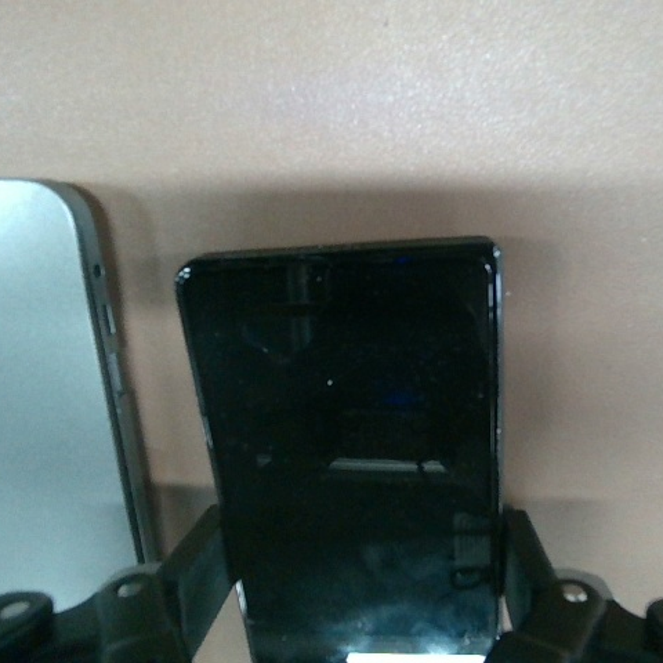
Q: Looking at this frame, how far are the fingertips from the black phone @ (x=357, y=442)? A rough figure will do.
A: approx 5 centimetres
